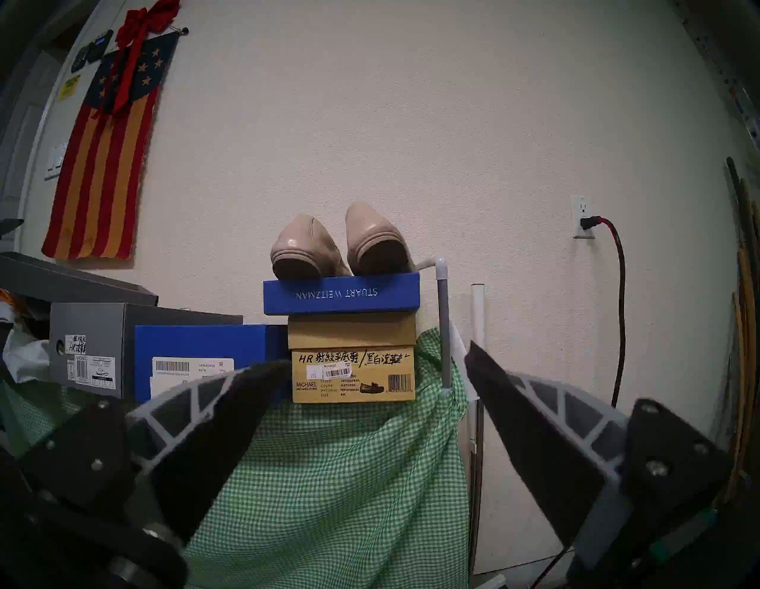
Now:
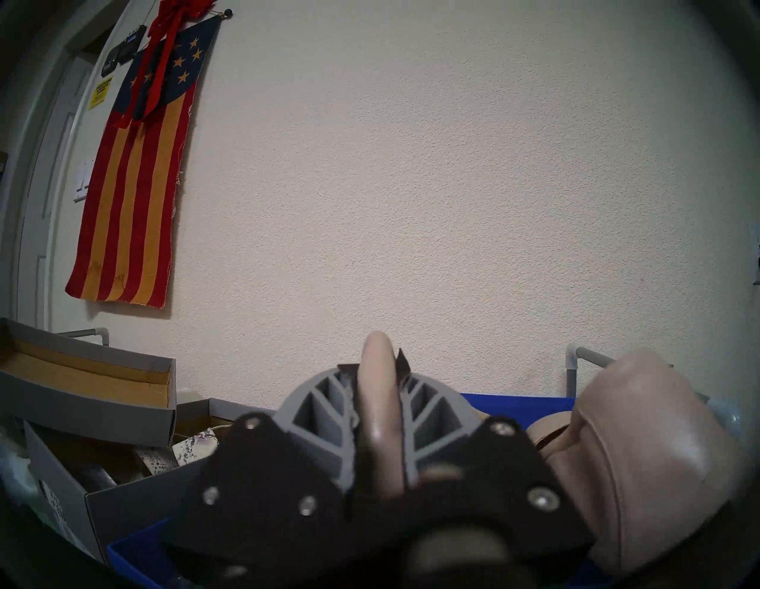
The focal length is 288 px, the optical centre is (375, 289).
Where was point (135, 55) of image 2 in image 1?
[103, 56]
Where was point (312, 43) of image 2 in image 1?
[250, 64]
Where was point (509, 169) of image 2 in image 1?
[379, 163]
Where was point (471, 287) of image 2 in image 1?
hidden
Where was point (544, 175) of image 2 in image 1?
[401, 167]
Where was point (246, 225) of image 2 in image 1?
[197, 196]
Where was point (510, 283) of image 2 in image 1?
hidden
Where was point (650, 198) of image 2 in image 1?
[475, 180]
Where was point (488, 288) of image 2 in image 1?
hidden
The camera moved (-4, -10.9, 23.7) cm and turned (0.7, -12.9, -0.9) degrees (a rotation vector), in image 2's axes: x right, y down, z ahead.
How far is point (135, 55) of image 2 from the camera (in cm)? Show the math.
In image 1: (103, 56)
Lens distortion: too large to triangulate
Depth by eye ≈ 62.6 cm
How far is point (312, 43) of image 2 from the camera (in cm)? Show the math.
In image 1: (250, 64)
Lens distortion: too large to triangulate
Depth by eye ≈ 50.2 cm
